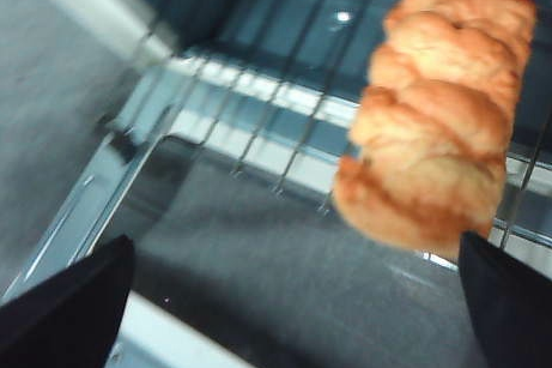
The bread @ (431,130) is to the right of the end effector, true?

yes

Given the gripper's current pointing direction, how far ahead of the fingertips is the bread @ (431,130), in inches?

roughly 2.5 inches

